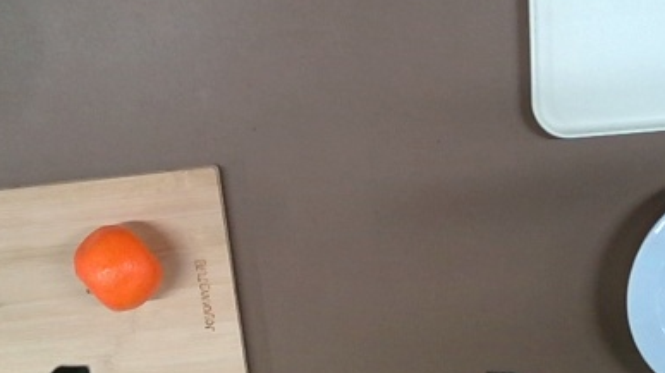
Toward which side of the image, left or right, must the orange at x=121, y=270 move to be horizontally centred? Format: JSON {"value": "right"}
Is the orange at x=121, y=270 narrow enough to fit between fingers with a 0.03 metres opening? Format: JSON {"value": false}
